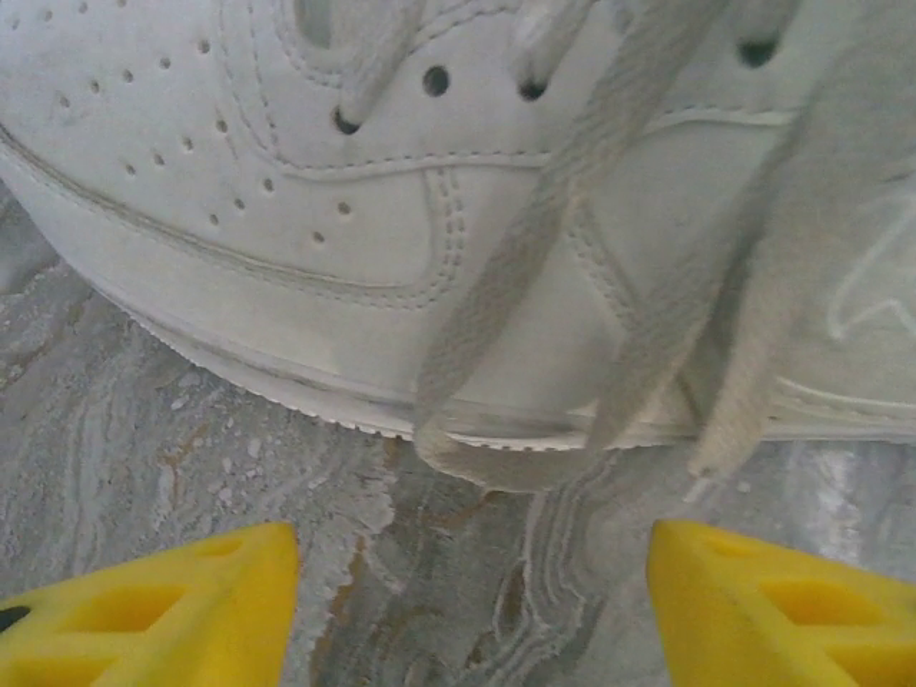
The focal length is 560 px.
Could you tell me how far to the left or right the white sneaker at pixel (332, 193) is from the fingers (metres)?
left by 0.021 metres
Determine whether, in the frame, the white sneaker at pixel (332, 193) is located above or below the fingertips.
above
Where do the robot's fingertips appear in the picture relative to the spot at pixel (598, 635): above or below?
above
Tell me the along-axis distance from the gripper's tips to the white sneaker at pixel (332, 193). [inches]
roughly 0.5 inches
